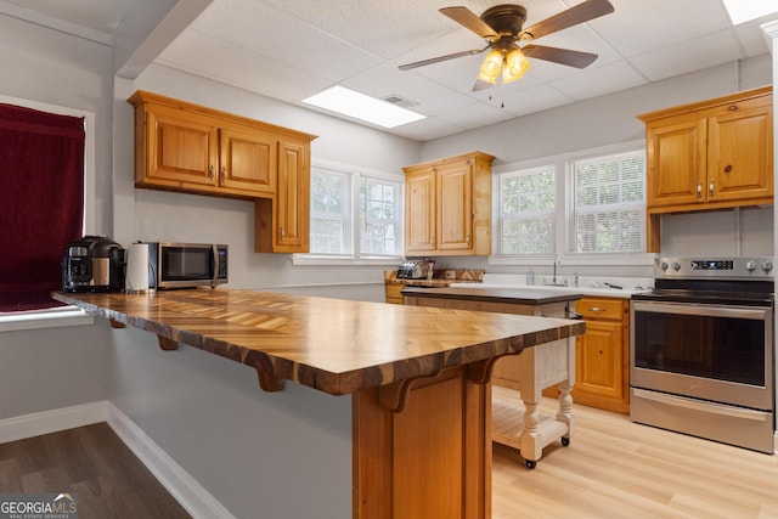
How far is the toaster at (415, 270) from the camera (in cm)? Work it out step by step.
Edges: (397, 269), (429, 269)
Physical size ≈ 37.0 cm
Size in pixels = 429 - 397 = 32 px
Focal length ≈ 440 px
Distance = focal length · physical size / size in pixels = 440 · 37.0 / 32 = 508.8 cm
